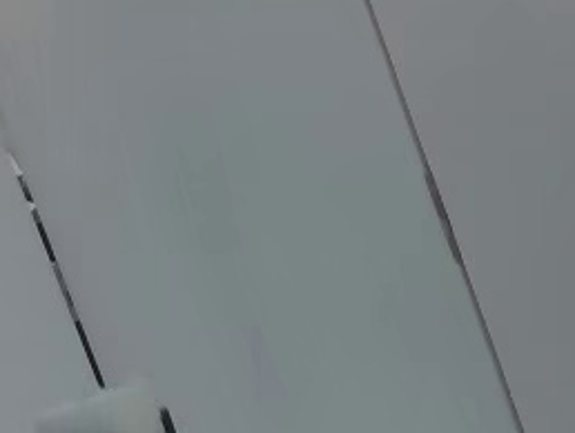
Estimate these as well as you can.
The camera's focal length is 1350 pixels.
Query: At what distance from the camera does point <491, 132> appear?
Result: around 61.7 cm
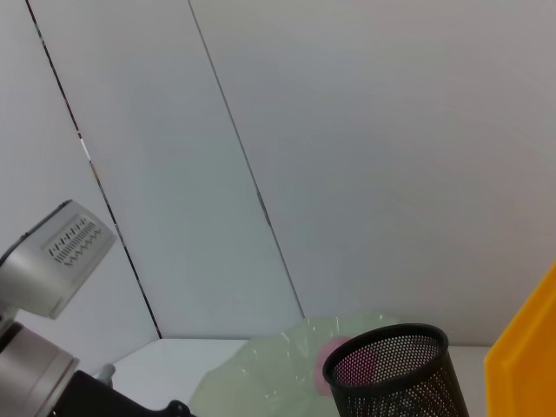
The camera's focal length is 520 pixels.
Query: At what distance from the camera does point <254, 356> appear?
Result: around 59.4 cm
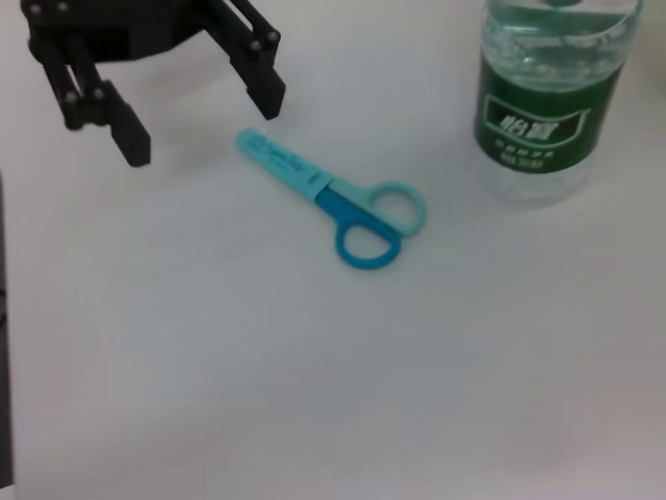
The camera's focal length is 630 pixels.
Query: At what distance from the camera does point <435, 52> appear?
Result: around 38.9 cm
